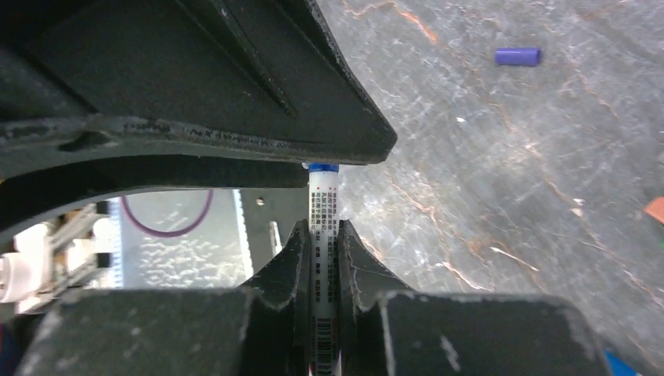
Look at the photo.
Question: Lateral shift needed to align the end effector with the blue cap @ (510,56)?
A: 14.3 cm right
B: 14.3 cm left
Answer: A: 14.3 cm right

Question: Would moving the gripper 9 cm in its pointing direction leave it still before the blue cap @ (510,56)?
A: Yes
B: No
Answer: A: Yes

